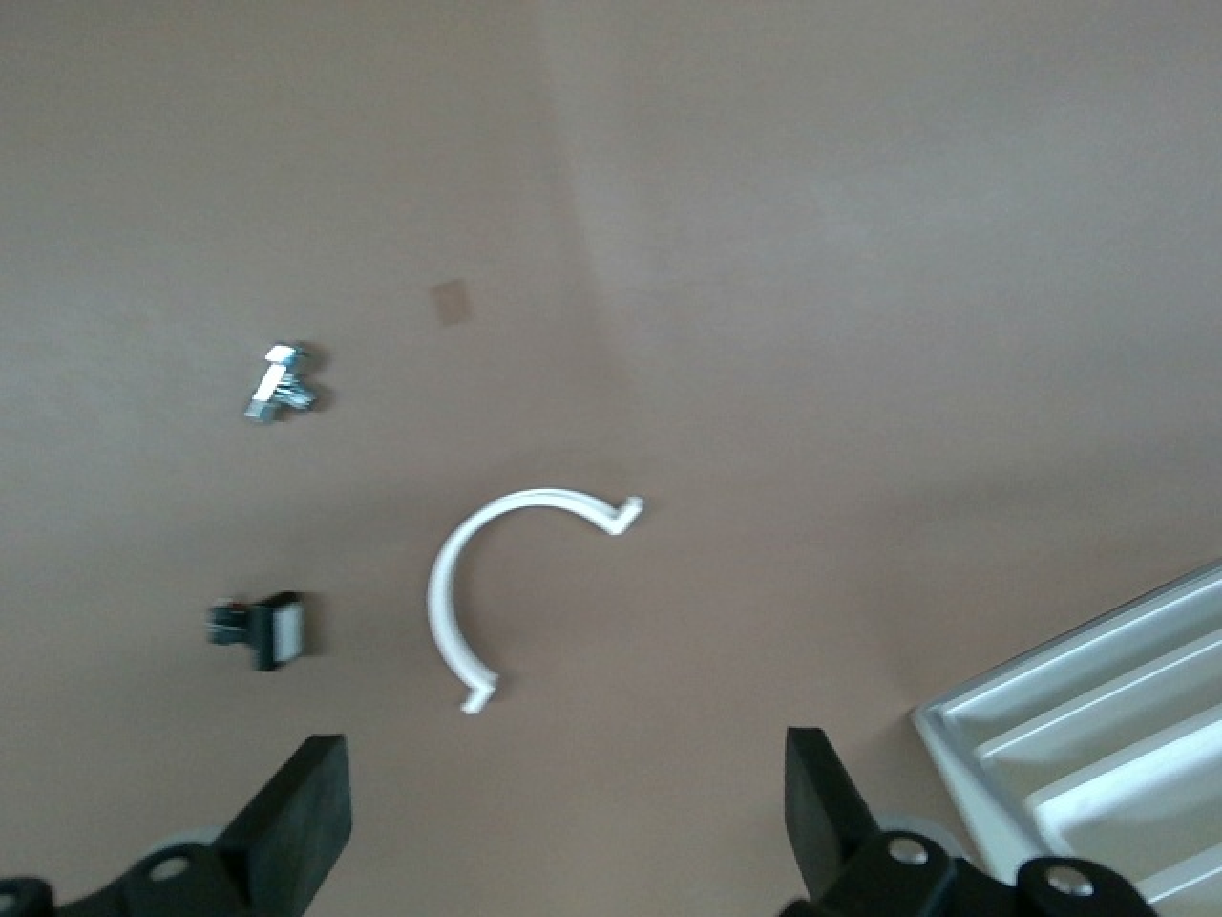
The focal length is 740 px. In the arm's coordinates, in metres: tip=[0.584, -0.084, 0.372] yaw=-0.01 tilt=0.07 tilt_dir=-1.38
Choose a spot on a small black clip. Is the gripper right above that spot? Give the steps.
Small black clip: at (264, 625)
Spot straight below the gripper: (595, 469)
Error right in the picture ≈ -0.235 m
Error up in the picture ≈ -0.100 m
Picture right, in the arm's axes = (cos(yaw), sin(yaw)) = (cos(-0.01), sin(-0.01)) = (1.000, -0.010)
Picture up, in the arm's axes = (-sin(yaw), cos(yaw)) = (0.010, 1.000)
Move = error right × picture right + error up × picture up = -0.235 × (1.000, -0.010) + (-0.100) × (0.010, 1.000) = (-0.236, -0.098) m
New position = tip + move = (0.584, -0.084) + (-0.236, -0.098) = (0.348, -0.182) m
Length of the move = √((-0.236)² + (-0.098)²) = 0.256 m
Lined up (within 0.02 m)? 0.256 ≥ 0.02, so no
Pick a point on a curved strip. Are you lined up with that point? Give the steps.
Curved strip: at (442, 597)
Spot straight below the gripper: (595, 469)
Error right in the picture ≈ -0.113 m
Error up in the picture ≈ -0.089 m
Picture right, in the arm's axes = (cos(yaw), sin(yaw)) = (cos(-0.01), sin(-0.01)) = (1.000, -0.010)
Picture up, in the arm's axes = (-sin(yaw), cos(yaw)) = (0.010, 1.000)
Move = error right × picture right + error up × picture up = -0.113 × (1.000, -0.010) + (-0.089) × (0.010, 1.000) = (-0.114, -0.088) m
New position = tip + move = (0.584, -0.084) + (-0.114, -0.088) = (0.470, -0.172) m
Length of the move = √((-0.114)² + (-0.088)²) = 0.144 m
Lined up (within 0.02 m)? 0.144 ≥ 0.02, so no
